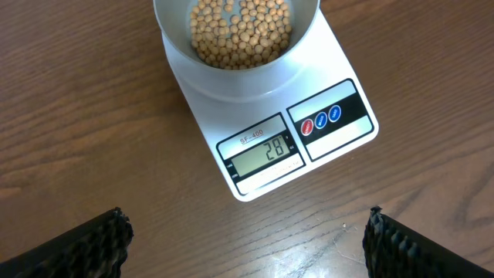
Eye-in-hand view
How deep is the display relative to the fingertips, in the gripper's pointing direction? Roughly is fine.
around 13 centimeters

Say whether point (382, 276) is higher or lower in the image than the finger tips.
lower

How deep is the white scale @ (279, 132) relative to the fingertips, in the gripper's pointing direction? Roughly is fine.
around 14 centimeters

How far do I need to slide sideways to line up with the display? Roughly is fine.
2 centimeters right

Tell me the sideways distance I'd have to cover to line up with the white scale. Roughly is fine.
3 centimeters right

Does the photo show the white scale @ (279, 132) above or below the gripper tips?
above

